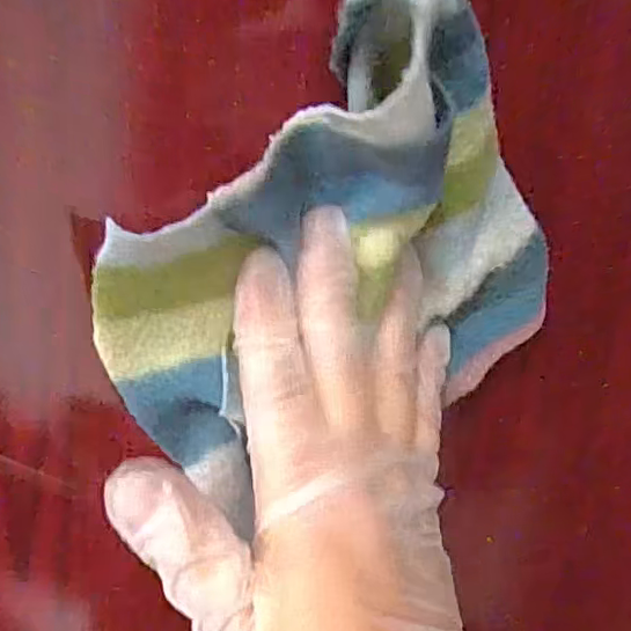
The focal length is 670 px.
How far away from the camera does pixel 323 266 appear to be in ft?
0.682

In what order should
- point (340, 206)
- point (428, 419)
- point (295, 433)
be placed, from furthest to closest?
point (428, 419)
point (340, 206)
point (295, 433)

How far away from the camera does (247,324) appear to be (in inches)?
7.85

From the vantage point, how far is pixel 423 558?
0.655ft

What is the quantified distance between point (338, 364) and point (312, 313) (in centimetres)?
1.7

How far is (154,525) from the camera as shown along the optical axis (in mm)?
170

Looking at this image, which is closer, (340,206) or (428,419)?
(340,206)

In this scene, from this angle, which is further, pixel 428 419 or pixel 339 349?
pixel 428 419

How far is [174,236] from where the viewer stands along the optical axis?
0.603 ft

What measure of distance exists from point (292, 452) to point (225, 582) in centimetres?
4.0

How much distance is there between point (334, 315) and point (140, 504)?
79mm

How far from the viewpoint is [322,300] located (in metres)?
0.206

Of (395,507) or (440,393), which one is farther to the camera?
(440,393)

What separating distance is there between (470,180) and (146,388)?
12.4 centimetres

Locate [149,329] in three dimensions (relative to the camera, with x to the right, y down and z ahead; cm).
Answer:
(-4.9, 0.4, 19.8)

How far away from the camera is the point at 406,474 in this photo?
0.210 m

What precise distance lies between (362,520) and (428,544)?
35 mm

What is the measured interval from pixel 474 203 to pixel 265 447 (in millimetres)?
110

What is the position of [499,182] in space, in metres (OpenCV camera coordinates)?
(0.065, -0.047, 0.240)

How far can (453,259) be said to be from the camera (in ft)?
0.776

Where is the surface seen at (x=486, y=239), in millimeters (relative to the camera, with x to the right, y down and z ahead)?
(61, -27, 242)

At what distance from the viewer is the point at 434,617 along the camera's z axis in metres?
0.189

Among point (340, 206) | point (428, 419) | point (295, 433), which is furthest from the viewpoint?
point (428, 419)
